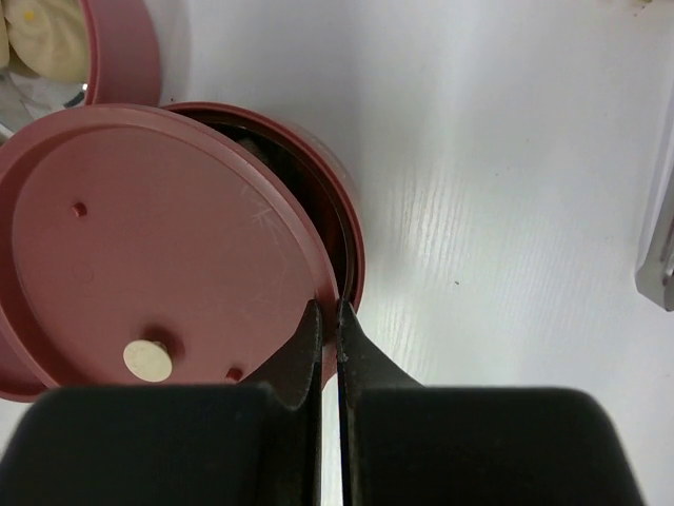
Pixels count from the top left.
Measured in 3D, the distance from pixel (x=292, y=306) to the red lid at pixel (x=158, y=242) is 5.5 cm.
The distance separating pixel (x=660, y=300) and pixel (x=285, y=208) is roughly 26.7 cm.
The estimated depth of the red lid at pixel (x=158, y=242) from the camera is 15.2 cm.
